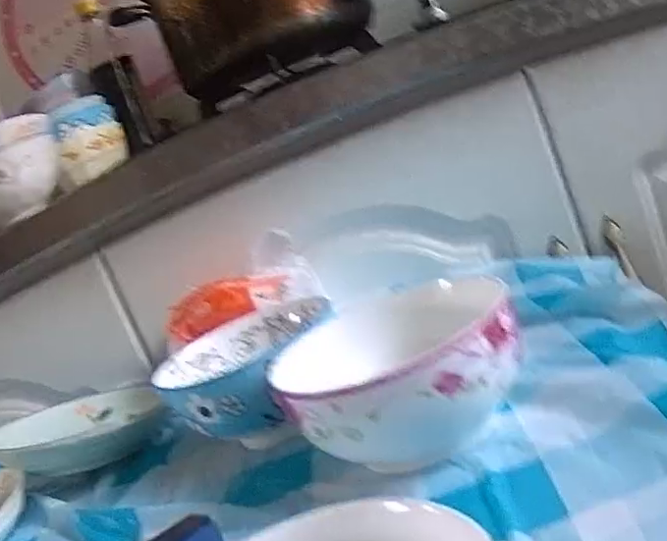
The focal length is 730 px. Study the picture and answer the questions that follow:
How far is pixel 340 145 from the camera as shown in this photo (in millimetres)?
564

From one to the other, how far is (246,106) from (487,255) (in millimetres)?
226

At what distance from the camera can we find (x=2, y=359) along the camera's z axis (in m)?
0.61

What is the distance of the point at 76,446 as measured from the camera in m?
0.45

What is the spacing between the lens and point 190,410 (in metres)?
0.38

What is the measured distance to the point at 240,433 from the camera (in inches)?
15.57

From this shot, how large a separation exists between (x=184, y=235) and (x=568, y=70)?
33.4 cm

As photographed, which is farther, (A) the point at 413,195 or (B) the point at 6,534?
(A) the point at 413,195

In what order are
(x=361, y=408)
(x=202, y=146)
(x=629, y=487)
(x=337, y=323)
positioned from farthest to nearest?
(x=202, y=146) → (x=337, y=323) → (x=361, y=408) → (x=629, y=487)

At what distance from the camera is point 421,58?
20.76 inches

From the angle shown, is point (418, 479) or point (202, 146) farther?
point (202, 146)

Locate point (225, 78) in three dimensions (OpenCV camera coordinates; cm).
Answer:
(-11.6, -19.9, 73.6)

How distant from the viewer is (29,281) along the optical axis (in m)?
0.59

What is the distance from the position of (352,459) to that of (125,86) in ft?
2.03

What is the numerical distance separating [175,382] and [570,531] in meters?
0.26

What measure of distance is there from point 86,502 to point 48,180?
30.6cm

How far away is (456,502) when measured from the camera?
275 mm

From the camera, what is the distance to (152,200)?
561 millimetres

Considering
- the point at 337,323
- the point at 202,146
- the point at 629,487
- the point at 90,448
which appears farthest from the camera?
the point at 202,146

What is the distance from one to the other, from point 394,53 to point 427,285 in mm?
226

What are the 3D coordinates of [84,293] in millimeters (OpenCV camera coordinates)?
(-213, 16, 597)

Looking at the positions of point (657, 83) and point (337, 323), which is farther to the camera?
point (657, 83)

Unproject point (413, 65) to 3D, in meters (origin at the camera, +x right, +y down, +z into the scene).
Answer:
(0.056, -0.154, 0.529)
